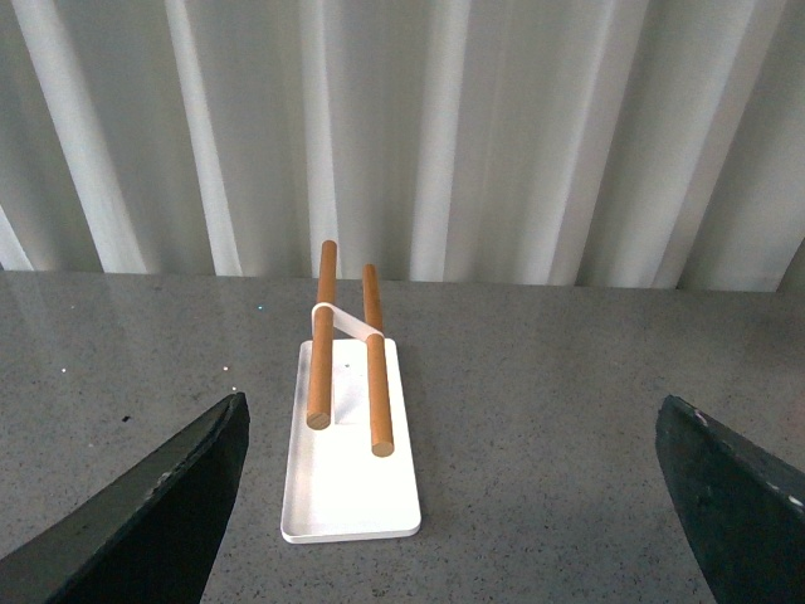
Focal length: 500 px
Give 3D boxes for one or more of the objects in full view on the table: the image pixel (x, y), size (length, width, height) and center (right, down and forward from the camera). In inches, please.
- white tray with wooden rods: [351, 476]; [10.0, 4.4, 5.6]; [-1.8, 2.5, 17.4] in

